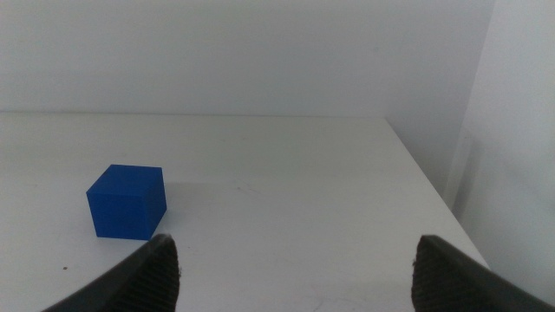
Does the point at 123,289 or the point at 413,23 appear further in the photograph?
the point at 413,23

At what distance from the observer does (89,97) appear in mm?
629

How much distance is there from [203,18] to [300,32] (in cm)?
14.5

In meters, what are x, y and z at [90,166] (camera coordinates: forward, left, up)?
(0.488, 0.224, -0.011)

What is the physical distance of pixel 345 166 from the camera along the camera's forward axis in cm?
50.5

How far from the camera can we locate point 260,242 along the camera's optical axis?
369mm

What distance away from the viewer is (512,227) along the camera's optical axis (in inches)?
21.52

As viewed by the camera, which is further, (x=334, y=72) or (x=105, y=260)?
(x=334, y=72)

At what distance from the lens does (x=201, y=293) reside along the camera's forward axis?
31.3 centimetres

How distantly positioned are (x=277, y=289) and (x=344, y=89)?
0.398 metres

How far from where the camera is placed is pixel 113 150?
52.8 centimetres

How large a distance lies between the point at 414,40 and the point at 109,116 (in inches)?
19.30

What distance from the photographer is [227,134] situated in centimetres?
58.5

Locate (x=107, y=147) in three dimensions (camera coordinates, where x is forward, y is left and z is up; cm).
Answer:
(53.6, 22.3, 1.4)

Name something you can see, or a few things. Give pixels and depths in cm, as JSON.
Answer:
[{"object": "blue cube", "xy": [127, 200], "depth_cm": 35.0}]

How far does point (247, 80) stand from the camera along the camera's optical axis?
620 millimetres

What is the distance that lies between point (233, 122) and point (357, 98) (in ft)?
0.674
